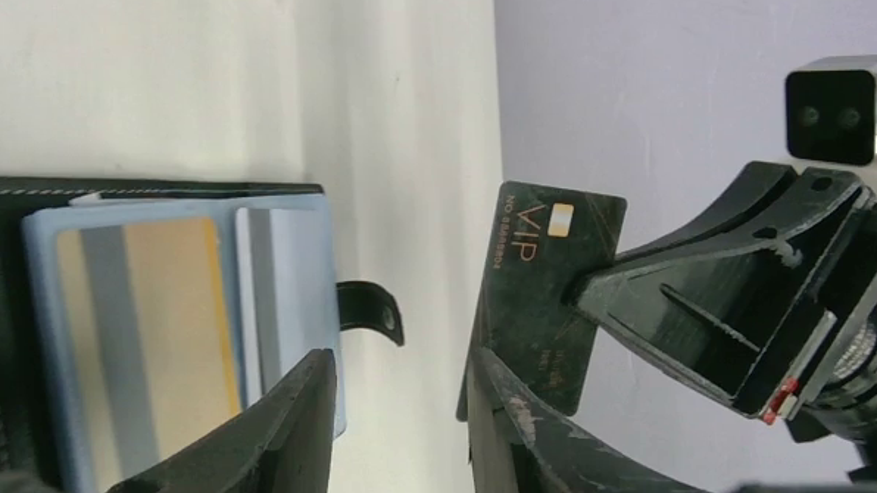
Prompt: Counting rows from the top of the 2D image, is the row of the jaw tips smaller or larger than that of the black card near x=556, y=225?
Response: larger

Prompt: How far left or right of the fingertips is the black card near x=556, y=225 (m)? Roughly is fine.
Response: right by 0.05 metres

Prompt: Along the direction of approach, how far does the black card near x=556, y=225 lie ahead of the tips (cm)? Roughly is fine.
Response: 7 centimetres

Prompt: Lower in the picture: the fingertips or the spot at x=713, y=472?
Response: the spot at x=713, y=472

